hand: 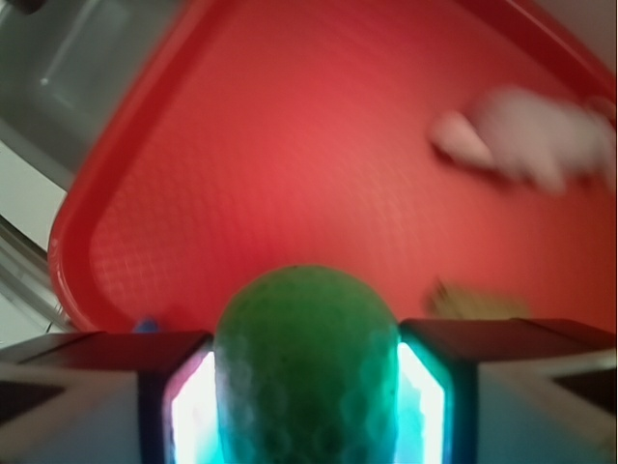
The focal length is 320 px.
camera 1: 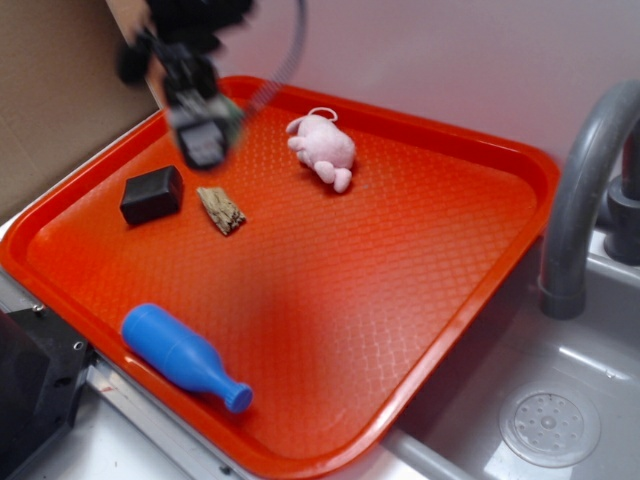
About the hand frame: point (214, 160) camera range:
0.188m.
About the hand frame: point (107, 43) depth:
0.233m.
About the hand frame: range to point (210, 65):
0.185m.
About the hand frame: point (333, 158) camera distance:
0.184m.
